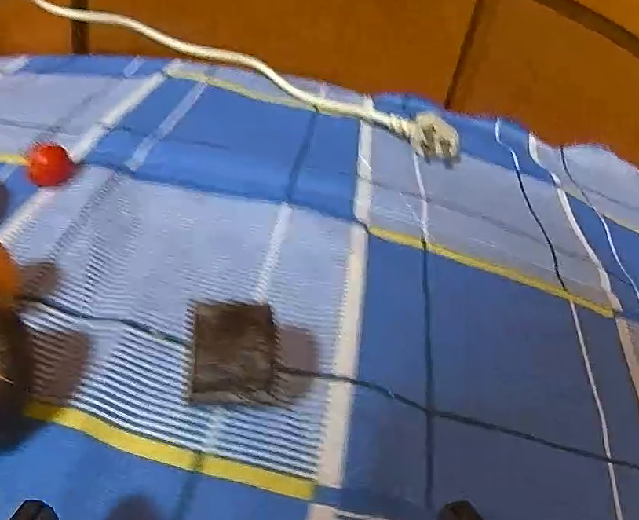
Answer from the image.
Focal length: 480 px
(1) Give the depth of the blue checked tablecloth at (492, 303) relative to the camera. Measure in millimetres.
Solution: 235 millimeters
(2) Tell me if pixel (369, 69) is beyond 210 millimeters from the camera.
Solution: yes
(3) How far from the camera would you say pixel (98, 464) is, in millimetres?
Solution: 126 millimeters
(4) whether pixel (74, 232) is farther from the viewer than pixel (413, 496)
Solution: yes
